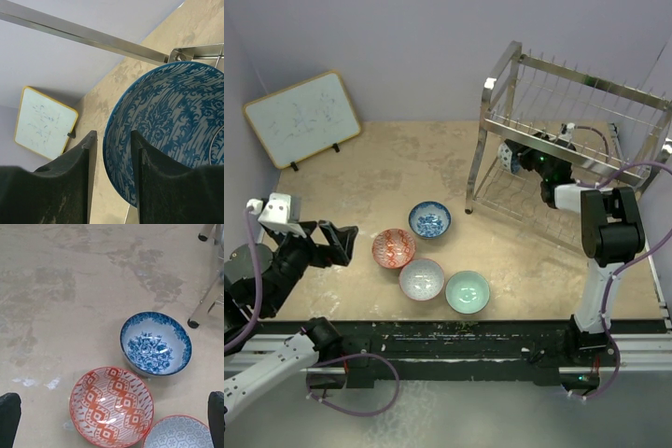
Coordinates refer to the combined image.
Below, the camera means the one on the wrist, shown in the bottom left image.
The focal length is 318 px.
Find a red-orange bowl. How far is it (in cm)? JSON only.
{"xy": [110, 407], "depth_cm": 48.1}
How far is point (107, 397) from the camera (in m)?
0.484
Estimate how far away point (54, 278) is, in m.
0.596
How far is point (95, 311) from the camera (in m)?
0.579
